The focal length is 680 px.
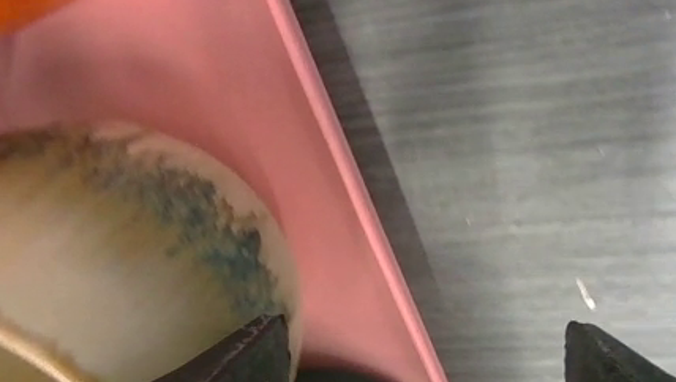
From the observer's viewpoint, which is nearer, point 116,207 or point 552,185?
point 116,207

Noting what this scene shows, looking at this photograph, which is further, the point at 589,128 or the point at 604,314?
the point at 604,314

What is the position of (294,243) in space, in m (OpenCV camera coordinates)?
(-0.013, 0.017, 0.213)

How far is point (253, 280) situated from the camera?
0.535ft

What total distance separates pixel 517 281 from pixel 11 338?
129 millimetres

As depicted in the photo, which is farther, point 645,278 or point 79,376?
point 645,278

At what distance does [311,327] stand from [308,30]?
9.7cm

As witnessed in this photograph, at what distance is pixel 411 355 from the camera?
219mm

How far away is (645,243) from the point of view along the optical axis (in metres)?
0.177

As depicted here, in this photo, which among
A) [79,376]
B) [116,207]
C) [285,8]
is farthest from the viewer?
[285,8]

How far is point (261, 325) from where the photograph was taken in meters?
0.138

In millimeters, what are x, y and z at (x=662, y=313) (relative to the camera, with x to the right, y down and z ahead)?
(94, 35, 184)

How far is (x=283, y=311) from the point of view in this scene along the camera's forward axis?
0.174 meters

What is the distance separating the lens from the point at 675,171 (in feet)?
0.540

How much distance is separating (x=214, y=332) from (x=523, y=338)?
0.101 meters

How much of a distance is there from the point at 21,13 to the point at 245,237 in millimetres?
68

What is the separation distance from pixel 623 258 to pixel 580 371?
0.068m

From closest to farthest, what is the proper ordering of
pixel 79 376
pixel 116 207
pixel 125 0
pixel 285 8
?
pixel 79 376, pixel 116 207, pixel 285 8, pixel 125 0

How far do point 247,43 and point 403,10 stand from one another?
0.043 m

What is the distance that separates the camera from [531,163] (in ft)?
0.582

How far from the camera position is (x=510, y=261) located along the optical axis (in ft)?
0.634

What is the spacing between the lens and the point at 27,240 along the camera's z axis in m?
0.141

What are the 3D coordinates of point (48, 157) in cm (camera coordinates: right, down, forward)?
(-6.2, -0.7, 15.8)
